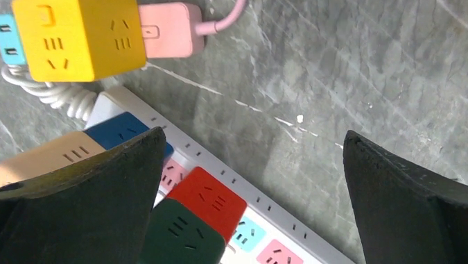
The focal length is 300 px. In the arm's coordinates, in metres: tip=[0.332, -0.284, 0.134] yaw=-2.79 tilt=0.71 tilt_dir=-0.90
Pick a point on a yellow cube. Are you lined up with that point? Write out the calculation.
Yellow cube: at (80, 30)
Where the gripper would land if lowered vertically: (295, 91)
Gap right in the image ≈ -0.131 m
Gap up in the image ≈ 0.050 m
Image right, in the arm's axes = (cos(yaw), sin(yaw)) = (cos(-2.79), sin(-2.79)) = (-0.939, -0.344)
Image up, in the arm's axes = (-sin(yaw), cos(yaw)) = (0.344, -0.939)
Move = gap right × image right + gap up × image up = -0.131 × (-0.939, -0.344) + 0.050 × (0.344, -0.939) = (0.140, -0.002) m
New position = tip + move = (0.332, -0.284) + (0.140, -0.002) = (0.472, -0.286) m
Distance to move = √(0.140² + (-0.002)²) = 0.140 m
Lined up (within 0.02 m)? 0.140 ≥ 0.02, so no
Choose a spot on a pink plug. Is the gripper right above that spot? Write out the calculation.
Pink plug: at (170, 20)
Where the gripper would land if lowered vertically: (295, 91)
Gap right in the image ≈ -0.100 m
Gap up in the image ≈ 0.059 m
Image right, in the arm's axes = (cos(yaw), sin(yaw)) = (cos(-2.79), sin(-2.79)) = (-0.939, -0.344)
Image up, in the arm's axes = (-sin(yaw), cos(yaw)) = (0.344, -0.939)
Move = gap right × image right + gap up × image up = -0.100 × (-0.939, -0.344) + 0.059 × (0.344, -0.939) = (0.114, -0.021) m
New position = tip + move = (0.332, -0.284) + (0.114, -0.021) = (0.446, -0.305) m
Distance to move = √(0.114² + (-0.021)²) = 0.116 m
Lined up (within 0.02 m)? 0.116 ≥ 0.02, so no
